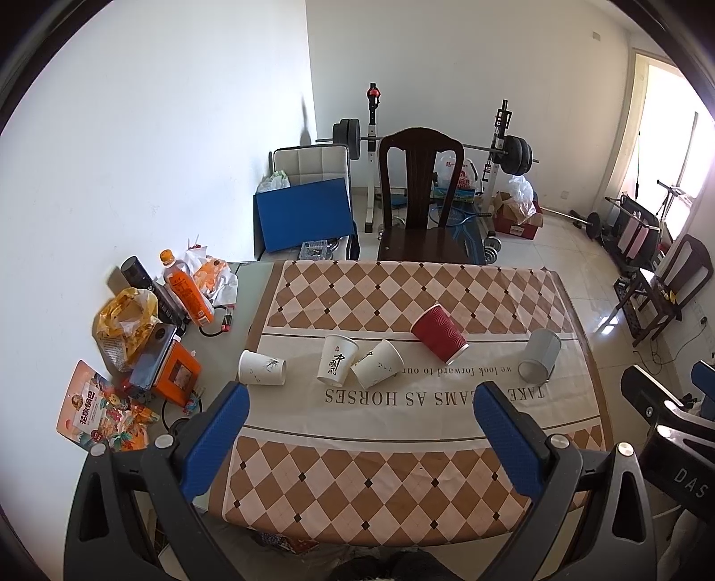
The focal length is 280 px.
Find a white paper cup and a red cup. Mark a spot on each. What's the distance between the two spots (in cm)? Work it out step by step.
White paper cup: at (383, 362), depth ≈ 52.8 cm
Red cup: at (435, 327), depth ≈ 56.2 cm
Difference across the image ≈ 13.0 cm
Depth difference = 56.2 − 52.8 = 3.4 cm
Distance = √(difference across the image² + depth difference²) = √(13.0² + 3.4²) = 13.4 cm
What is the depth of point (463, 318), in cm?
66.3
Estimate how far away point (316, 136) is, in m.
2.112
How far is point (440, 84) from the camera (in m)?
1.653
